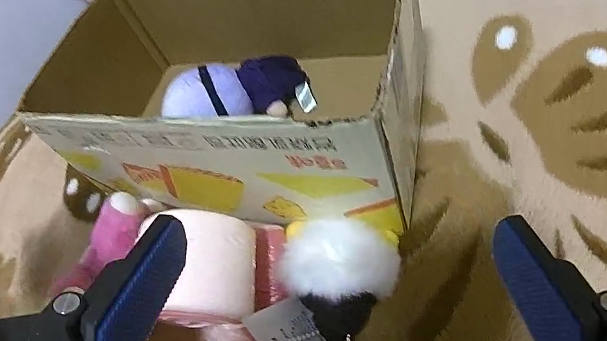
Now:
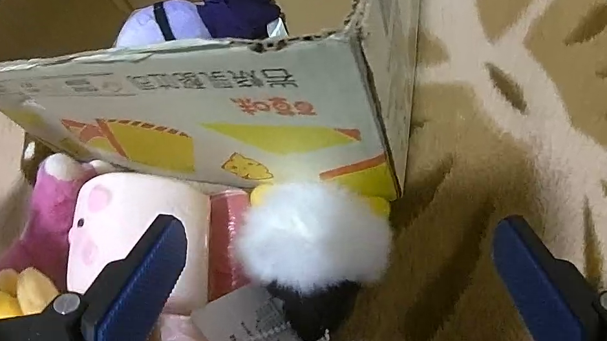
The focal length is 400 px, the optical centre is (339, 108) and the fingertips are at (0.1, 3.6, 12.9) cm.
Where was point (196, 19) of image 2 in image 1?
[237, 83]
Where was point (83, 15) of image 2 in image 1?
[128, 69]
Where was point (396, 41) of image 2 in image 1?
[405, 113]
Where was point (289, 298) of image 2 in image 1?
[320, 308]
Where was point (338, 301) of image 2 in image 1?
[358, 311]
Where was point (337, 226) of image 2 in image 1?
[359, 252]
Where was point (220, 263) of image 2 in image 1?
[262, 283]
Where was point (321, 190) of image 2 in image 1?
[346, 225]
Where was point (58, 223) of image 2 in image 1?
[120, 250]
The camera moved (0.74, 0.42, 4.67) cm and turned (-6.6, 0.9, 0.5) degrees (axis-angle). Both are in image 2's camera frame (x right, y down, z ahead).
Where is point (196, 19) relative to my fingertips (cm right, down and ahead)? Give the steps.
Same point in image 1: (237, 83)
Lens distortion: too large to triangulate
Depth by eye ≈ 21.7 cm
Right of the camera ≈ -8.3 cm
Down from the camera ≈ -5.2 cm
From the fingertips = (right, down, depth) - fingertips = (-8.3, -5.2, 21.7) - (0.1, 3.6, 12.9) = (-8.4, -8.8, 8.8) cm
Between the fingers? no
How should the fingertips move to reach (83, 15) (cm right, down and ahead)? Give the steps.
Same point in image 1: (128, 69)
Lens distortion: too large to triangulate
Depth by eye ≈ 25.7 cm
Right of the camera ≈ -19.8 cm
Down from the camera ≈ -7.2 cm
From the fingertips = (right, down, depth) - fingertips = (-19.8, -7.2, 25.7) - (0.1, 3.6, 12.9) = (-19.9, -10.8, 12.8) cm
Between the fingers? no
